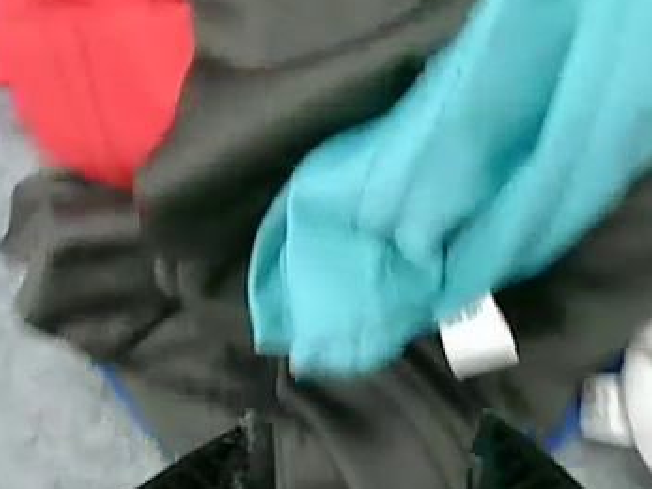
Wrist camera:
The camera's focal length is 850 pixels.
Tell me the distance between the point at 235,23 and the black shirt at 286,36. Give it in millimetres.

It's about 10 mm.

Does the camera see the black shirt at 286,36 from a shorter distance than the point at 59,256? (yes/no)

Yes

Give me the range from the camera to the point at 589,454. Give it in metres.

I'd estimate 0.205 m.

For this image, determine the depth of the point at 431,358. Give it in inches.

I'd say 7.3 in.

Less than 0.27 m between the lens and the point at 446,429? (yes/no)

Yes

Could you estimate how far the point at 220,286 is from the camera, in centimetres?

The depth is 18.3 cm.

